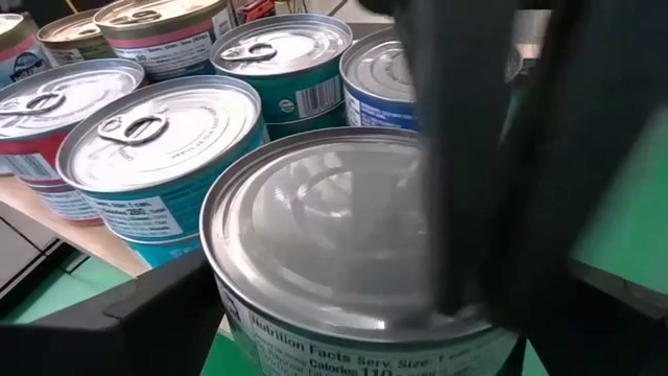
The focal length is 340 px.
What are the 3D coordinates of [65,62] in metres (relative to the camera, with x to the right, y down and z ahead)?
(-0.201, -0.096, 0.247)

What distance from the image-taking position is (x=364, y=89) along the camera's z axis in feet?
0.53

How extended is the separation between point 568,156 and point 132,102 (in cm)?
18.8

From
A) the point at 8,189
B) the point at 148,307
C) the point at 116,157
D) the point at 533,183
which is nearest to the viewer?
the point at 533,183

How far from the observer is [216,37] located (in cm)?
21.5

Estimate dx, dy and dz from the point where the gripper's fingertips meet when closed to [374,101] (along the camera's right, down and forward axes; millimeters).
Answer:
(7, -61, 49)

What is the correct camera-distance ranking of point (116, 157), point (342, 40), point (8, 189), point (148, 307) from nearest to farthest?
point (148, 307)
point (116, 157)
point (342, 40)
point (8, 189)

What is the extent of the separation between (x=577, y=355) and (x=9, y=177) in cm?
35.2

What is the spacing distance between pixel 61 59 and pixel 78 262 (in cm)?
23.5

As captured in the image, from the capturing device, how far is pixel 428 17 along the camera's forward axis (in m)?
0.03

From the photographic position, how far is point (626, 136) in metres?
0.03

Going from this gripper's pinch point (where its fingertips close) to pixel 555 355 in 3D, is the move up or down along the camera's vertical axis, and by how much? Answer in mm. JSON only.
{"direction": "down", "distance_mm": 21}

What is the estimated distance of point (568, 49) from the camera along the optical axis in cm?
3.2

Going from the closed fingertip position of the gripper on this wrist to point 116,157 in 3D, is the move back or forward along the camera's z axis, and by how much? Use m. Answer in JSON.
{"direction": "forward", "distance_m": 0.027}

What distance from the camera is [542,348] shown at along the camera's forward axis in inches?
3.36

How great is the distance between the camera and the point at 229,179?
8.7 cm

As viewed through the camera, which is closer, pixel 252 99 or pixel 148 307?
pixel 148 307

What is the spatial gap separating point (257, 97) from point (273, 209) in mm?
87

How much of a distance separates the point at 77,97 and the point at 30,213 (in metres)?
0.10

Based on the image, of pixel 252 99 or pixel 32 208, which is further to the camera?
pixel 32 208

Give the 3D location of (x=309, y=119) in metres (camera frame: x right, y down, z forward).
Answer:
(-0.015, -0.040, 0.190)

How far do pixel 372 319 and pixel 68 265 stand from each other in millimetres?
440

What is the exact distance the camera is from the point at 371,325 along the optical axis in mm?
61

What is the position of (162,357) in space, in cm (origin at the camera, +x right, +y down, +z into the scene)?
(-3.6, 3.4, 6.9)

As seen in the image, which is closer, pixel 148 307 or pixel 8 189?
pixel 148 307

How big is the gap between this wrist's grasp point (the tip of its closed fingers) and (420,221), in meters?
0.04

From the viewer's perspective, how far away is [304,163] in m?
0.09
